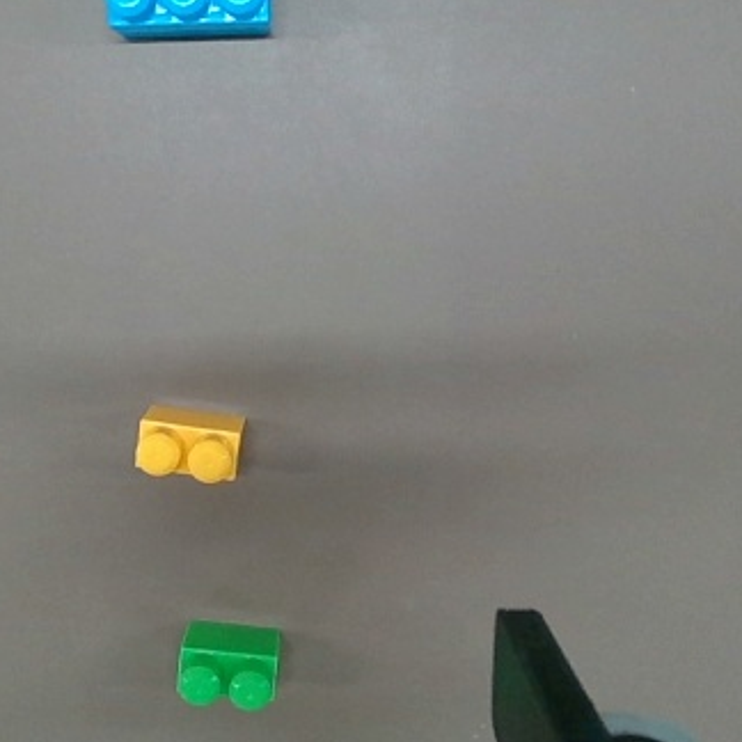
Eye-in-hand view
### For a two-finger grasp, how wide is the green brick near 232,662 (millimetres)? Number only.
64

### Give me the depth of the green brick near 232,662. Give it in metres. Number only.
0.564

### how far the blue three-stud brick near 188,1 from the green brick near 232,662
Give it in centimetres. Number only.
40.8

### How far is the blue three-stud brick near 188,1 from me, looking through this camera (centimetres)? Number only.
51.0

